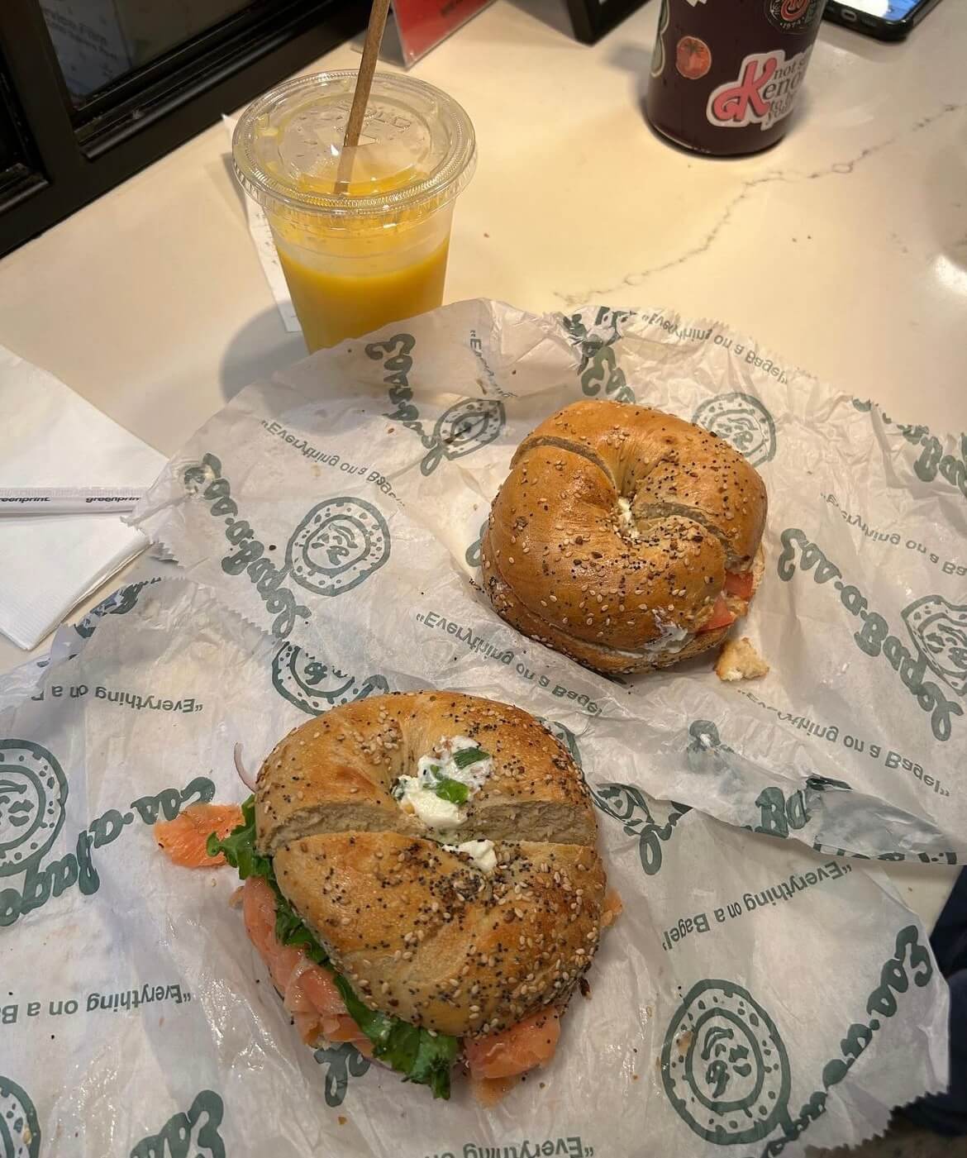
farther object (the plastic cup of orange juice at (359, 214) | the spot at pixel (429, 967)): The plastic cup of orange juice at (359, 214)
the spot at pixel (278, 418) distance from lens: 55.8 cm
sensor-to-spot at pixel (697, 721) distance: 49.1 cm
